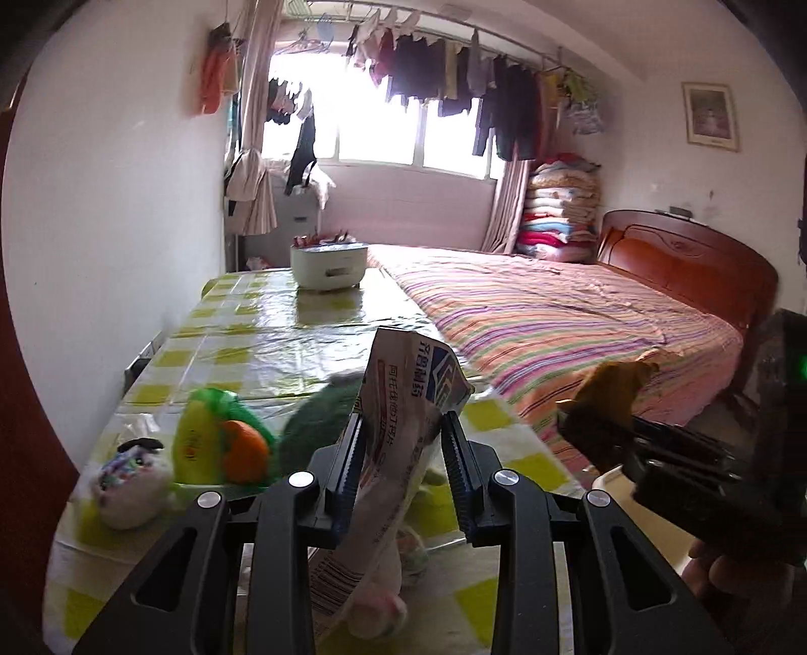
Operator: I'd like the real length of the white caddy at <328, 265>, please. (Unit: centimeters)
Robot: 20.3cm
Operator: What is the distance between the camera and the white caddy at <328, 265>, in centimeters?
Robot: 75.0cm
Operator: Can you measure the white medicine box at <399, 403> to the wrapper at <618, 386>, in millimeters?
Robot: 123mm
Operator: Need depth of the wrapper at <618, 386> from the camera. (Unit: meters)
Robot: 0.139m
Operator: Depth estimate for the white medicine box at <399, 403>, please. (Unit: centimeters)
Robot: 11.0cm
